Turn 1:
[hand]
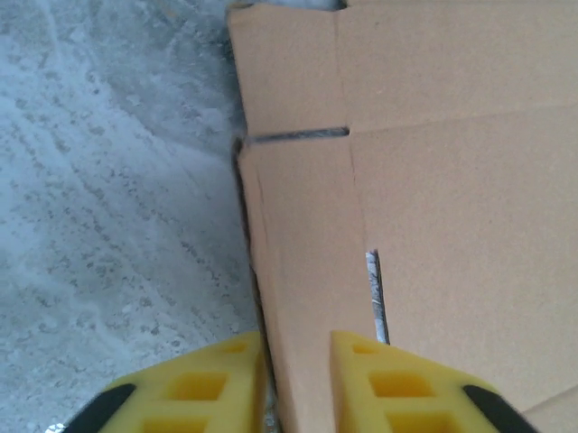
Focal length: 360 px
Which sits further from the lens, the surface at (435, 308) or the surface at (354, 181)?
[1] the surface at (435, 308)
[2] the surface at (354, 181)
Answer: [1] the surface at (435, 308)
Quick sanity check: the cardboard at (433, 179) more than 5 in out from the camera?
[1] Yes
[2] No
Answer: [1] Yes
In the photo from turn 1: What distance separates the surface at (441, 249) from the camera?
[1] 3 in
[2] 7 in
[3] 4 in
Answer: [2] 7 in
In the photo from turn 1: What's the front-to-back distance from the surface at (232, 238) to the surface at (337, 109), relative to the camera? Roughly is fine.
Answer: 1 in
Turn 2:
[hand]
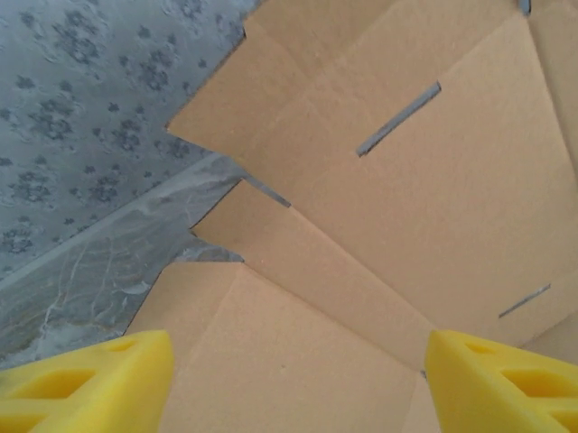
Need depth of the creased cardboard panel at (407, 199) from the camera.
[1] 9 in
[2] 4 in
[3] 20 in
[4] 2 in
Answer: [1] 9 in
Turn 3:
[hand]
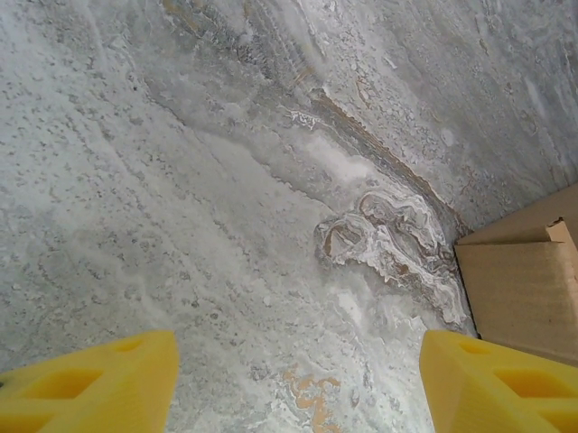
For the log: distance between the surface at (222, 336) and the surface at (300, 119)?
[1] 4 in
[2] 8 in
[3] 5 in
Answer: [1] 4 in
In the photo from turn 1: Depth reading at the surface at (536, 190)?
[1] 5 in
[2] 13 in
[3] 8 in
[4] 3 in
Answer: [3] 8 in
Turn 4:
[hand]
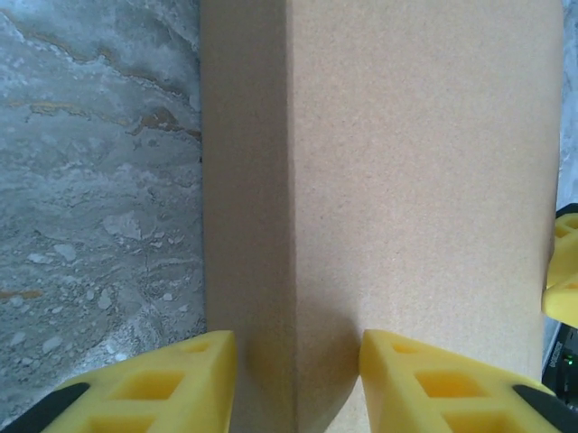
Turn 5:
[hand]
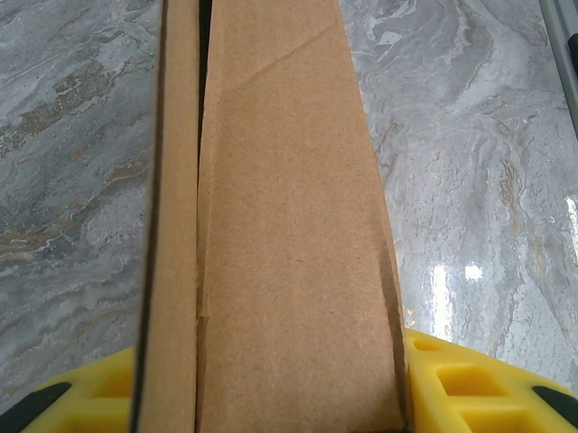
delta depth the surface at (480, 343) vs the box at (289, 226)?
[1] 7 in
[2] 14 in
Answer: [1] 7 in
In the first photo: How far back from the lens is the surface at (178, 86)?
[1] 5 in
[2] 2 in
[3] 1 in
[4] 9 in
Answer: [1] 5 in
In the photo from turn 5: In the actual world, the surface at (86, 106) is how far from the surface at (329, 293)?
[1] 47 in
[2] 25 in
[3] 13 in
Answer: [3] 13 in
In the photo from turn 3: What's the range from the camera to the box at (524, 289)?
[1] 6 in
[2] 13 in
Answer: [1] 6 in
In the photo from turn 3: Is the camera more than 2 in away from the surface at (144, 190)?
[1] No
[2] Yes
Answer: [2] Yes
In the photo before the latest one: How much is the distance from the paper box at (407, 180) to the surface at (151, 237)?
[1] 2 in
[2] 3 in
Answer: [2] 3 in
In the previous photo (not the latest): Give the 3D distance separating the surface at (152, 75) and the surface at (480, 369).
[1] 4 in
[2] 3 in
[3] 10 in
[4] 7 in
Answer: [1] 4 in
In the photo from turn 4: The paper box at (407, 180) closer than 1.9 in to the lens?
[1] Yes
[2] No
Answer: [2] No
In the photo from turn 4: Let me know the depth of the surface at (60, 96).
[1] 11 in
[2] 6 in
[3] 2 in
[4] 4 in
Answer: [4] 4 in
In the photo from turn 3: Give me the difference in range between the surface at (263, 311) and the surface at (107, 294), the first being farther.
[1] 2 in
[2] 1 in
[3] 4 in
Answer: [2] 1 in
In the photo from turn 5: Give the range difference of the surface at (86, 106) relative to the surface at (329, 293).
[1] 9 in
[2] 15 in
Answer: [1] 9 in
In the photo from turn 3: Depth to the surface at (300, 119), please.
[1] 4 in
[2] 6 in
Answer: [2] 6 in
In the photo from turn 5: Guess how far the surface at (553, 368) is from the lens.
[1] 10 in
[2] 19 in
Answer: [1] 10 in
